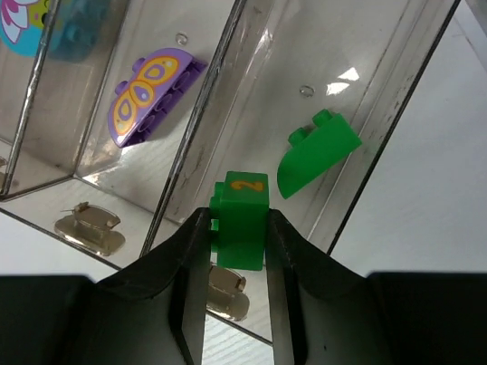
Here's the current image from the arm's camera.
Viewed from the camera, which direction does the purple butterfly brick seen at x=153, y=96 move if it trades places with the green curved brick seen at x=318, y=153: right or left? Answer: Right.
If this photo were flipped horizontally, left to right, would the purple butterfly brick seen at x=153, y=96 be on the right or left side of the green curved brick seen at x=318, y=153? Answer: Right.
